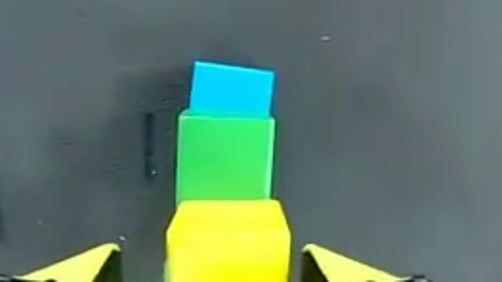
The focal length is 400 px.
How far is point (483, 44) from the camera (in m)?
0.17
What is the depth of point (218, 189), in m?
0.12
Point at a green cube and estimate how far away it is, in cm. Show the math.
Position in the image: (226, 153)
Opposite edges: (178, 157), (271, 157)
Apparent size = 271 - 178 = 93 px
Actual size: about 2.9 cm
Depth = focal length * actual size / apparent size = 400 * 2.9 / 93 = 12.5 cm
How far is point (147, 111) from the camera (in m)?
0.18
